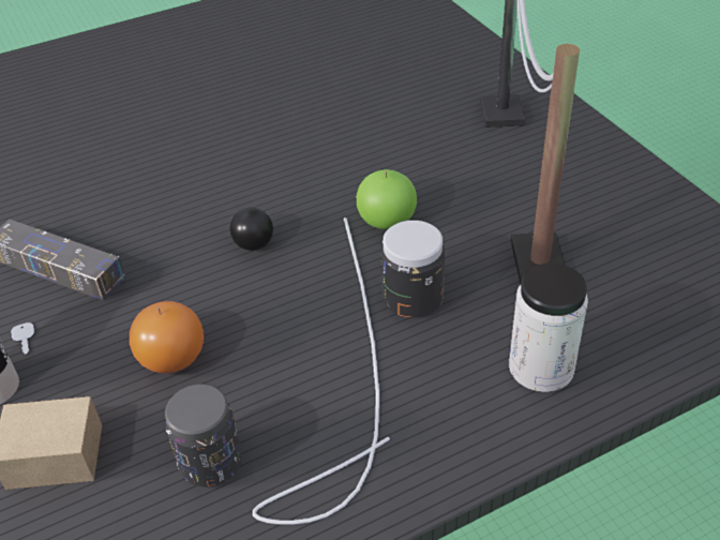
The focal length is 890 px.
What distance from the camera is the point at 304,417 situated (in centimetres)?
98.3

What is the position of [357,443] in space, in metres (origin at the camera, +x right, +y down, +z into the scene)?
(-0.003, 0.185, 0.956)

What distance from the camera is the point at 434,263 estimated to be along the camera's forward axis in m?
1.033

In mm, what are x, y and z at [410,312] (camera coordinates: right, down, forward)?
(61, 51, 1072)

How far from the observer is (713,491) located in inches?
76.59

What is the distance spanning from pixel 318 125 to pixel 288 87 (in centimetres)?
12.6

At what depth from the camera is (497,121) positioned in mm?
1359

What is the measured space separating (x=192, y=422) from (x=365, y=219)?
1.370 feet

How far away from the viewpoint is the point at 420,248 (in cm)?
102.8

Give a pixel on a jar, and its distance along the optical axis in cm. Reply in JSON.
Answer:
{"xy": [203, 435], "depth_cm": 86.4}

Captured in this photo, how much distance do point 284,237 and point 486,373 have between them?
0.349 meters

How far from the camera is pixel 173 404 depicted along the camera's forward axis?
2.902ft

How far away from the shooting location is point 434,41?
5.131ft

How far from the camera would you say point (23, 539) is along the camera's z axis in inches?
35.02

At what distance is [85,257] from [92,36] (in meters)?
0.653
